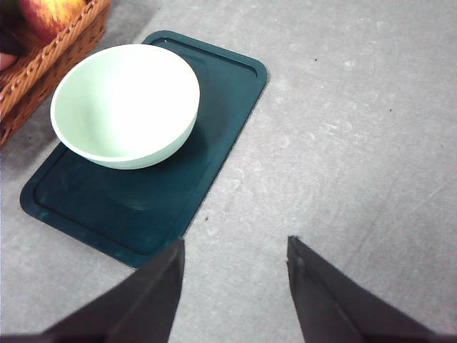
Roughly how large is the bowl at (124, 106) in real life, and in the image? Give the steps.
Real span: about 12.8 cm
Edges: (51, 106), (198, 106)
Apparent span = 198 - 51 = 147 px
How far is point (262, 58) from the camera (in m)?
0.40
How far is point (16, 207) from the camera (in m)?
0.32
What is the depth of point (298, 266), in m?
0.10
